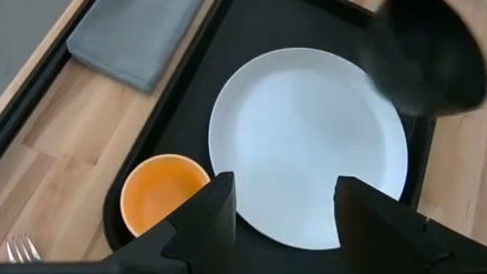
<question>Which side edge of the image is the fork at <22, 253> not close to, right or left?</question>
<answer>right</answer>
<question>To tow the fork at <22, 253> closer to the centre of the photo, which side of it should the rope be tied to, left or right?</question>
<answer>right</answer>
